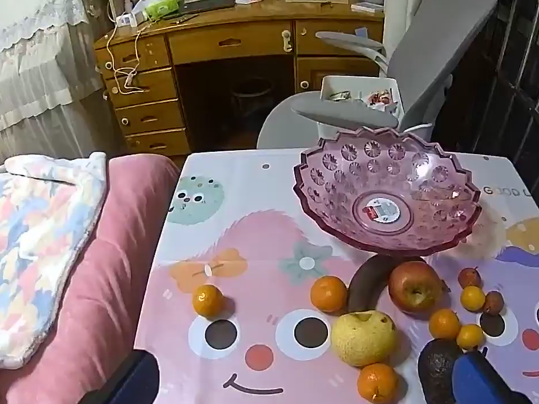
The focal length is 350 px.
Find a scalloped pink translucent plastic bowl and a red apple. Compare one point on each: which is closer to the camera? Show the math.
Scalloped pink translucent plastic bowl: at (384, 190), depth ≈ 57.4 cm
Red apple: at (416, 289), depth ≈ 40.3 cm
Comparison: 40.3 < 57.4
Closer to the camera: red apple
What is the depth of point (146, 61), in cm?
117.0
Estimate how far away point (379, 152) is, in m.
0.579
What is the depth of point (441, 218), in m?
0.501
